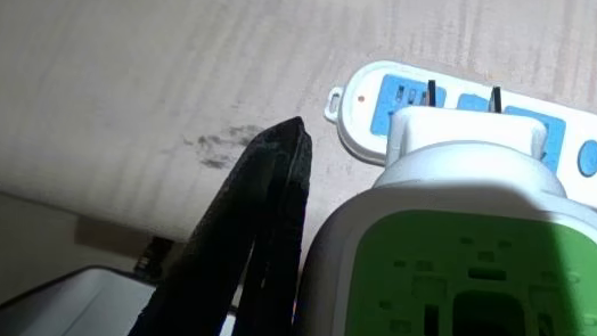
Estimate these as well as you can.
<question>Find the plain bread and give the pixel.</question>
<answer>I can't see the plain bread here.</answer>
<question>From the camera, how far is the power strip at (364, 104) in cm? No need to be exact.</question>
<answer>38 centimetres</answer>
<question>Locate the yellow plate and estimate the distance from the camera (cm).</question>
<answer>I'd need a view that shows the yellow plate, and this one doesn't.</answer>
<question>What distance separates pixel (364, 73) from pixel (317, 99) in cm? No need to be exact.</question>
<answer>4 centimetres</answer>
